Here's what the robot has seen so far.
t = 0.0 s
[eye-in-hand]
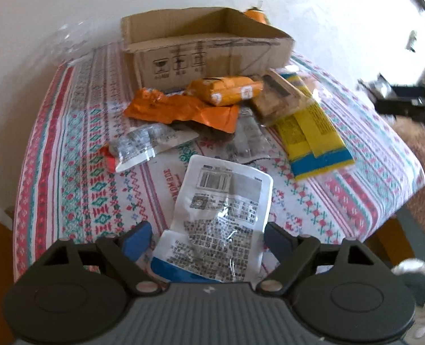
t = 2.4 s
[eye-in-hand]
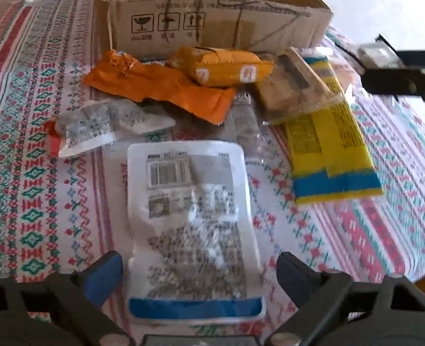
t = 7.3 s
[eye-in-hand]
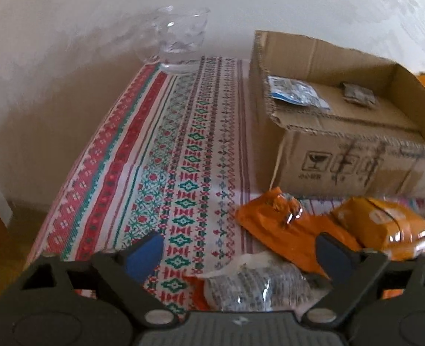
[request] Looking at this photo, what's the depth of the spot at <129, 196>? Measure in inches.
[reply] around 8.6 in
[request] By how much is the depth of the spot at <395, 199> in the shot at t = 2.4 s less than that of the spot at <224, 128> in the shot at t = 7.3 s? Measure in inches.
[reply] 3.1 in
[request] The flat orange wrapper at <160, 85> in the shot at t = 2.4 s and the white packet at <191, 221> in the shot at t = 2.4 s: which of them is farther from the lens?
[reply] the flat orange wrapper
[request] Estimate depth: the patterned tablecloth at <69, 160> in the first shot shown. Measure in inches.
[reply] around 7.6 in
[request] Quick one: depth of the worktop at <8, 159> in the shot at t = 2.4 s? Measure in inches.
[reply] around 7.1 in
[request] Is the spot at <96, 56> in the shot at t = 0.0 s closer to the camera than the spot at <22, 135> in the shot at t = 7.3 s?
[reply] yep
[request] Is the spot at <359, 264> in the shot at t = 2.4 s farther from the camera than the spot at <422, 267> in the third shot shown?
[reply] yep
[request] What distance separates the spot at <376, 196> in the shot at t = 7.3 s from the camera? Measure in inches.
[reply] around 8.7 in
